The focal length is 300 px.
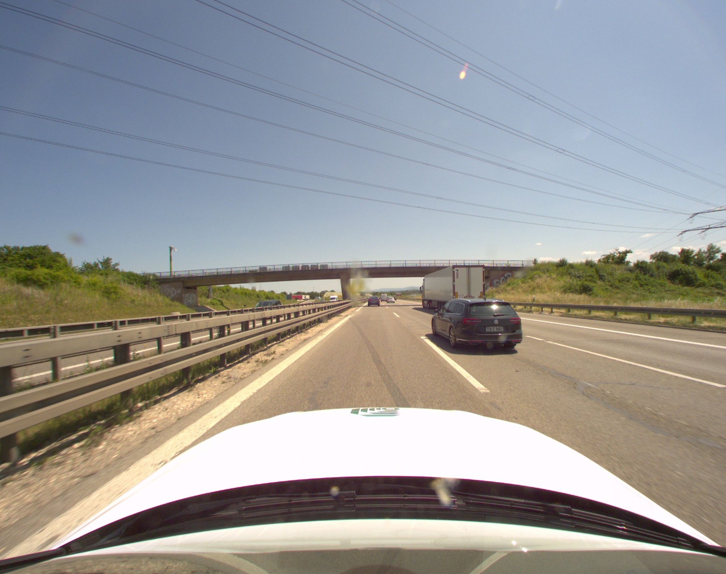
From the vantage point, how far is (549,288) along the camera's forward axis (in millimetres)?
37008

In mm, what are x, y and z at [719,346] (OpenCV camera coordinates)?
(10120, 1665, 8173)

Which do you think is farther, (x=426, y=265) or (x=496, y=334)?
(x=426, y=265)

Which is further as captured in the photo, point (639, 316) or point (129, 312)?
point (129, 312)

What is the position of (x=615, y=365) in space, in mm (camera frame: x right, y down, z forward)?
(5378, 1645, 6172)

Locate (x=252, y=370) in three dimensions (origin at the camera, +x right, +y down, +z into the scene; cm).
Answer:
(-244, 184, 667)

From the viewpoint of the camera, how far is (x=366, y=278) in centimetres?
5226

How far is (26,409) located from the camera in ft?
8.87

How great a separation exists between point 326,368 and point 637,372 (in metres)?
6.22

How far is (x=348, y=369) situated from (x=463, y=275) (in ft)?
60.8

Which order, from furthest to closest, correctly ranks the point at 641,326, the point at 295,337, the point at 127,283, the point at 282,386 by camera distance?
the point at 127,283
the point at 641,326
the point at 295,337
the point at 282,386

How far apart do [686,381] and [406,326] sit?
10.9m

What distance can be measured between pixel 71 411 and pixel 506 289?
46.5 meters

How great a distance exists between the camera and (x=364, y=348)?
8.95 m

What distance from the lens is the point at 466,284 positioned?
22906 mm

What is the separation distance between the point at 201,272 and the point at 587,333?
172 feet

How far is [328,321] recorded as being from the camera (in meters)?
19.1

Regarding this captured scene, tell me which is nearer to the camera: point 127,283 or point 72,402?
point 72,402

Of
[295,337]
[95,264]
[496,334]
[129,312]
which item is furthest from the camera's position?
[95,264]

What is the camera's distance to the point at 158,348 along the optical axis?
328 inches

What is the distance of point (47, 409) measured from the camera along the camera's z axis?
2.91m

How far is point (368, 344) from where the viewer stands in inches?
390

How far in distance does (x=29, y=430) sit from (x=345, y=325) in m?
14.5
